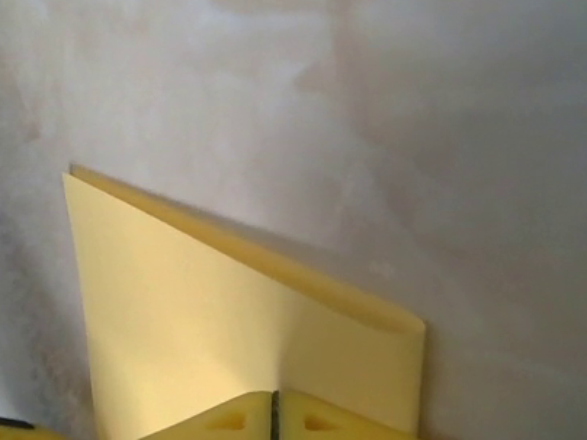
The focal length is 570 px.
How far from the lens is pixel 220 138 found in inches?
3.62

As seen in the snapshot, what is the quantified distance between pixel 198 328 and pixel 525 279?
63 millimetres

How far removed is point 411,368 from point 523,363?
1.5 cm

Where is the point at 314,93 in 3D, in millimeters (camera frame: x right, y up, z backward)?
(3, 17, -76)

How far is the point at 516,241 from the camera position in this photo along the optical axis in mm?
63

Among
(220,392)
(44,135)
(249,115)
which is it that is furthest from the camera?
(44,135)

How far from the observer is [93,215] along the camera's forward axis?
0.127 m

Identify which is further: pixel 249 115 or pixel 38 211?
pixel 38 211

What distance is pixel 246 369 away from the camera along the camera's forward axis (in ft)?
0.326

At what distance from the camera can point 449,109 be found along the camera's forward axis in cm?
6.4

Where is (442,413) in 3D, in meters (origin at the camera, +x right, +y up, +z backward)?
(0.019, -0.025, -0.075)

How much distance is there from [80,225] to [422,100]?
0.094 meters

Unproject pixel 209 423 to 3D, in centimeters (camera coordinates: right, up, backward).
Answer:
(-1.1, -2.8, -7.8)

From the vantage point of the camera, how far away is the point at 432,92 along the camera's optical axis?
6.5 centimetres

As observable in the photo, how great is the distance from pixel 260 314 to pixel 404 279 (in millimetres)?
28

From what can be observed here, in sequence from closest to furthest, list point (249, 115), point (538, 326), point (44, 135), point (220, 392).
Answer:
point (538, 326) < point (249, 115) < point (220, 392) < point (44, 135)

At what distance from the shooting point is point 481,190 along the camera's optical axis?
0.210 ft

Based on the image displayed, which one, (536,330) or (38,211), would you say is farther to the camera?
(38,211)

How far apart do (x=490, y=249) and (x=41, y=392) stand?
166mm

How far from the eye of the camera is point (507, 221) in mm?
63

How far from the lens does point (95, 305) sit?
138 millimetres

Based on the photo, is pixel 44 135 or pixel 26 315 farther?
pixel 26 315

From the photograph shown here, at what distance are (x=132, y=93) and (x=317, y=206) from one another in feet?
0.154
